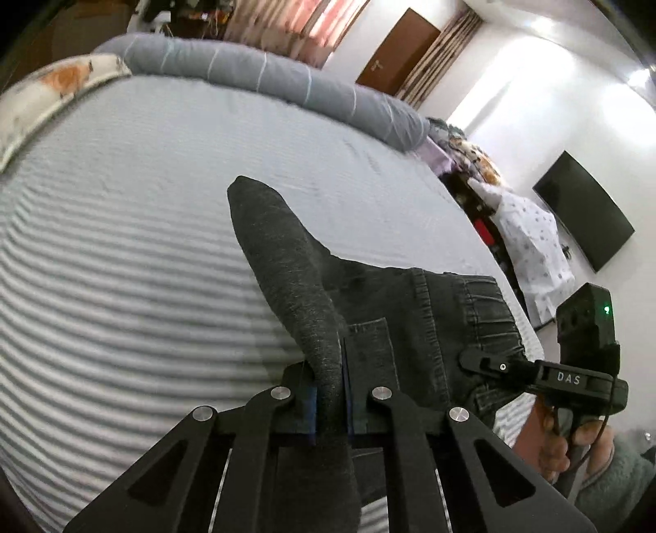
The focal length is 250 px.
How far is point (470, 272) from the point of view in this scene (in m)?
0.621

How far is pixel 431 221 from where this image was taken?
682 mm

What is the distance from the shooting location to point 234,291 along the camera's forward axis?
252 mm

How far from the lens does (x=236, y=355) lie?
21.7cm

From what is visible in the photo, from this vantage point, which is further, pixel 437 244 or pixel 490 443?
pixel 437 244

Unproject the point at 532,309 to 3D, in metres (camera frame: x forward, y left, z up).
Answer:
(1.262, -1.343, -0.221)

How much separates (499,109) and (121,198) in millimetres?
3207

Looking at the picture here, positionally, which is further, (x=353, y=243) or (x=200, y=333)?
(x=353, y=243)

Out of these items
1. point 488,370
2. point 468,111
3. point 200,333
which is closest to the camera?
point 488,370

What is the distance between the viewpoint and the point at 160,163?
11.62 inches

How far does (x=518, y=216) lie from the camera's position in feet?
4.605

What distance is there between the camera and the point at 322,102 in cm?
79.4

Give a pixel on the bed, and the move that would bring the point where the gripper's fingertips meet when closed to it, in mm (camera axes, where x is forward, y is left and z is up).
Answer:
[123,253], offset (71, 218, 58)

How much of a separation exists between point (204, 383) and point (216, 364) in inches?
0.86

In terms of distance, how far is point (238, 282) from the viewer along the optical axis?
261 millimetres

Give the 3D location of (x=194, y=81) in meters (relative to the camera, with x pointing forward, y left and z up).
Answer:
(0.553, 0.441, 0.637)

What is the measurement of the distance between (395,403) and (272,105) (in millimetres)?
855

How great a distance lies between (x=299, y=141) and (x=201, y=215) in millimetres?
386
